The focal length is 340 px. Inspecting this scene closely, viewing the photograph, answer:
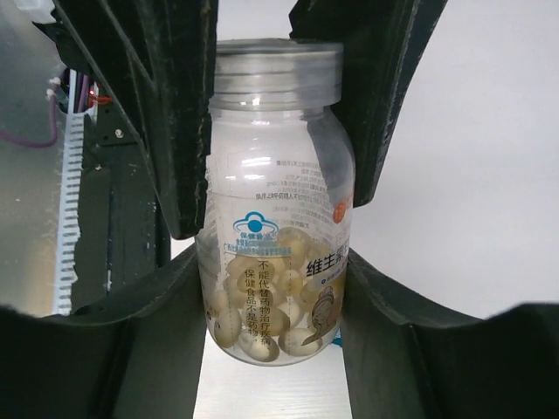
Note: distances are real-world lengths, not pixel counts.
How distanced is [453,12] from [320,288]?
1.789 feet

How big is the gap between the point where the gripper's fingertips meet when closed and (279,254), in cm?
5.7

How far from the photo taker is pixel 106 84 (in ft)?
0.29

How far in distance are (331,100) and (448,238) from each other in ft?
1.23

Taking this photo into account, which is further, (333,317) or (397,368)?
(333,317)

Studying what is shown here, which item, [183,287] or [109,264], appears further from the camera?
[109,264]

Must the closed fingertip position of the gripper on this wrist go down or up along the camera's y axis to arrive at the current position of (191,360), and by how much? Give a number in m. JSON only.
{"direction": "down", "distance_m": 0.032}

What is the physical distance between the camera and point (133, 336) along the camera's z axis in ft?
0.23

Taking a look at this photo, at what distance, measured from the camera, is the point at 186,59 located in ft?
0.21

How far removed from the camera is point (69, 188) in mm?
445

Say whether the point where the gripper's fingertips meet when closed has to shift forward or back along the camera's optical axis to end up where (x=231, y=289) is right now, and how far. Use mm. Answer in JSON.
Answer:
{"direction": "back", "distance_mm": 50}

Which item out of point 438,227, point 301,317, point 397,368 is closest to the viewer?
point 397,368

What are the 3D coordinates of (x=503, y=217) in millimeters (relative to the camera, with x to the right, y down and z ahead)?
(269, 11, 409)

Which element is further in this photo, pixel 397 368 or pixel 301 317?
pixel 301 317

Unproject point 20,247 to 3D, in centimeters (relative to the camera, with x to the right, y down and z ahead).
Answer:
(-32.9, 4.9, 42.8)

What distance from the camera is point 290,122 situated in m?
0.08

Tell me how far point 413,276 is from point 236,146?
367mm

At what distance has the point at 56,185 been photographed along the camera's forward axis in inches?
17.60

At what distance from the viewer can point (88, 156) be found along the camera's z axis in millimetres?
454

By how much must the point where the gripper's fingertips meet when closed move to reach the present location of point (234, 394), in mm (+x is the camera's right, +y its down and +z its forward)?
(-49, 187, 227)

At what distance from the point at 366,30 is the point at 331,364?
1.195ft

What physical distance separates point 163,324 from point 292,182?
4.8 centimetres

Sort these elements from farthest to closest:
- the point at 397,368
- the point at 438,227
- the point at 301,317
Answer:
the point at 438,227 > the point at 301,317 > the point at 397,368

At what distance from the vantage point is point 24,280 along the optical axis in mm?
417

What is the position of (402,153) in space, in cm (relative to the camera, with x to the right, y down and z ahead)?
(15.5, -7.2, 43.6)

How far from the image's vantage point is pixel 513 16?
479 millimetres

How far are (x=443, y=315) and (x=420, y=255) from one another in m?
0.36
